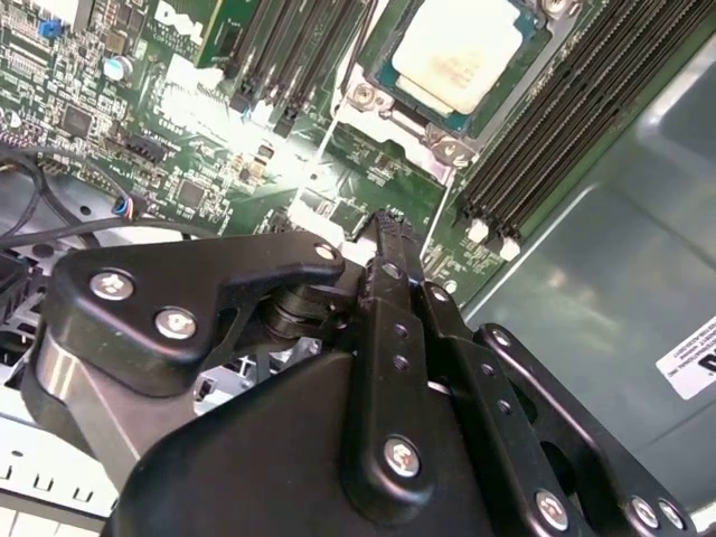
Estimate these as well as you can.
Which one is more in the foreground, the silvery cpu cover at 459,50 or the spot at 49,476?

The silvery cpu cover at 459,50.

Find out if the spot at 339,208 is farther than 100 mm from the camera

Yes.

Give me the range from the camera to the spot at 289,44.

Approximately 18 cm.

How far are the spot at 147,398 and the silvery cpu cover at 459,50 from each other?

Approximately 17 cm.

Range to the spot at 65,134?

Approximately 21 cm.

